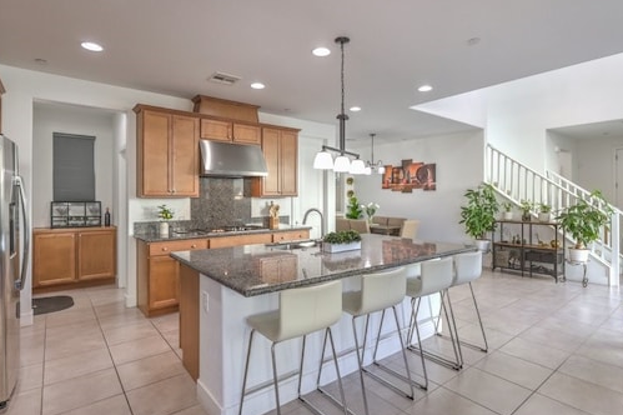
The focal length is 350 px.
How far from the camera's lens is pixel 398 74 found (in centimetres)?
397

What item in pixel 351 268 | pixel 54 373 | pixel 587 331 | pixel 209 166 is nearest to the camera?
pixel 351 268

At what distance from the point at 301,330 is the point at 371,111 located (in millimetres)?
4476

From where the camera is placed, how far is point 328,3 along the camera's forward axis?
2511mm

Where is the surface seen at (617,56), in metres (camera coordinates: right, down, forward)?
(5.19, -2.55, 6.09)

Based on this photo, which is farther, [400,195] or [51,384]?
[400,195]

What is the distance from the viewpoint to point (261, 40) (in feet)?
10.2

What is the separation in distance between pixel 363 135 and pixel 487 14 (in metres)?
5.03

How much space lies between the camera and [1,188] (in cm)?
219

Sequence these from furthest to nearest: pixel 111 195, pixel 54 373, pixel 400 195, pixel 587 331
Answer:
pixel 400 195
pixel 111 195
pixel 587 331
pixel 54 373

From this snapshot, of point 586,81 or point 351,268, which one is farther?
point 586,81

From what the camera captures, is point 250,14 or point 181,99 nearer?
point 250,14

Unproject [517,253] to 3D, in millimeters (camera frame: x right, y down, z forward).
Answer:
(3752, 836, 6455)

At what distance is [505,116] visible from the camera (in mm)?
7555

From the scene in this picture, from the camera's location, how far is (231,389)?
6.85 feet

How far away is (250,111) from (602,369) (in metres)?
4.77

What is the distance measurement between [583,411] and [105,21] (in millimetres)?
4313

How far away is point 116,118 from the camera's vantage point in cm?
559

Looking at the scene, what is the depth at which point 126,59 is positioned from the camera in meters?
3.47

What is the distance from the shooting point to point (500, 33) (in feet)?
9.78

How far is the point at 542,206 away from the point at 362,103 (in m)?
3.73

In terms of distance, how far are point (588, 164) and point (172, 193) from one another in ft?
28.8

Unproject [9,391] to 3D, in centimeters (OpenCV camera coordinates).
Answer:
(-196, 119, 227)
